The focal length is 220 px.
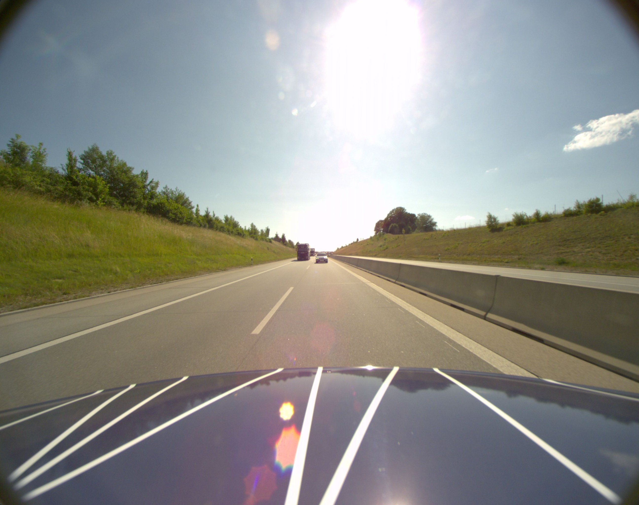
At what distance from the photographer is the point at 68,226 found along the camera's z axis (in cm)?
1495

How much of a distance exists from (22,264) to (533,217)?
49.9 m

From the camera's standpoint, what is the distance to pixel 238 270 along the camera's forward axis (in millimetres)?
24368

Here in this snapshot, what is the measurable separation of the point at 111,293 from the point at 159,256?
9.06 metres

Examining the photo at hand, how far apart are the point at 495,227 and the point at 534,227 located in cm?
838

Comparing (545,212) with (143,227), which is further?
(545,212)

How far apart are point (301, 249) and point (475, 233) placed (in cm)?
3379

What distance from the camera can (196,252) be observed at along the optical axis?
79.9 ft

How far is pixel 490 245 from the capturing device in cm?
3030

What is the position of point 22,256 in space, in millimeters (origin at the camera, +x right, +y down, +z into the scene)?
(-13280, 69, 9994)

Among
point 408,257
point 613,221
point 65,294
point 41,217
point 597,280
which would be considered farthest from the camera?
point 408,257

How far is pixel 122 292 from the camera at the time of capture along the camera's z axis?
10.5 meters

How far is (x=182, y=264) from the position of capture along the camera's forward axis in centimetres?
1893

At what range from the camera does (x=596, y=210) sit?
24.4 metres

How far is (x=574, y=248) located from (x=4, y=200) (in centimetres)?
4115

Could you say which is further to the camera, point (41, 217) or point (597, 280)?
point (41, 217)

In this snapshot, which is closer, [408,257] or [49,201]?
[49,201]

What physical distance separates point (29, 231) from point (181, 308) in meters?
12.4

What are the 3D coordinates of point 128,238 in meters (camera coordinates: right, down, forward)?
(-14.95, -1.30, 17.43)

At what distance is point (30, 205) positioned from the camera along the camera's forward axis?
13.3m

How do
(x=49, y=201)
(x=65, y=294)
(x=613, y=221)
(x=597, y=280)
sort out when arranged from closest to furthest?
1. (x=65, y=294)
2. (x=597, y=280)
3. (x=49, y=201)
4. (x=613, y=221)

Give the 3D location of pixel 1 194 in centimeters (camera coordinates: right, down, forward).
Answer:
(-2013, -383, 1415)

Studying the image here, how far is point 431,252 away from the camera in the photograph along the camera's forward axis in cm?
4317
